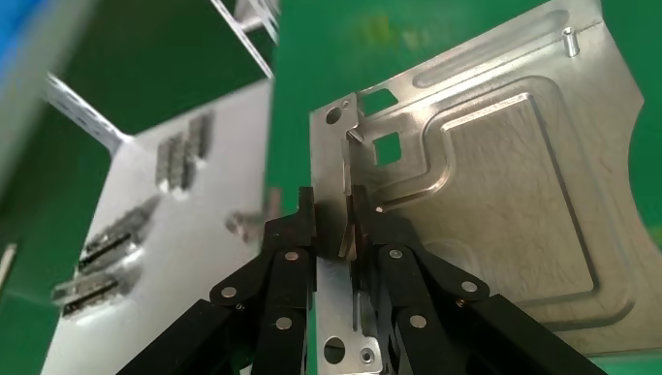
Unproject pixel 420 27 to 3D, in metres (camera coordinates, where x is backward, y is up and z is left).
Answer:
(-0.545, 0.203, -0.113)

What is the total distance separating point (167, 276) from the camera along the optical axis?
0.666 meters

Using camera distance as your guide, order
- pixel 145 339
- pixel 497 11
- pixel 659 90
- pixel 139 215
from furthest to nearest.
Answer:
1. pixel 139 215
2. pixel 145 339
3. pixel 497 11
4. pixel 659 90

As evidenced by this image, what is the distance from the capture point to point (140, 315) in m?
0.648

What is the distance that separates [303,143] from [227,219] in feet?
0.759

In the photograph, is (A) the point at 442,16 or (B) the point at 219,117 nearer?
(A) the point at 442,16

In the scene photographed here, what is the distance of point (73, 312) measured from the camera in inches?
28.42

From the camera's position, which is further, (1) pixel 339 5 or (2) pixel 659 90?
(1) pixel 339 5

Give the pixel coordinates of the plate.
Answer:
[502,198]

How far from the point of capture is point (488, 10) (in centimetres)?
51.3

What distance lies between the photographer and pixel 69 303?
2.391 feet

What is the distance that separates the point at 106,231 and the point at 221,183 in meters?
0.256

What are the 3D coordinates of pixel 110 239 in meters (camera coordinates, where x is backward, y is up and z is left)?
(-0.744, -0.096, 0.402)

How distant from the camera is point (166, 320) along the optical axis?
24.47 inches

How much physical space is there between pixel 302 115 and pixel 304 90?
48mm

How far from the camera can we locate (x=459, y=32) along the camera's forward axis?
1.675 ft

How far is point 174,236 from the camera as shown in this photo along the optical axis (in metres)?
0.708

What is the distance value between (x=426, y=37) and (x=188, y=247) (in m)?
0.478
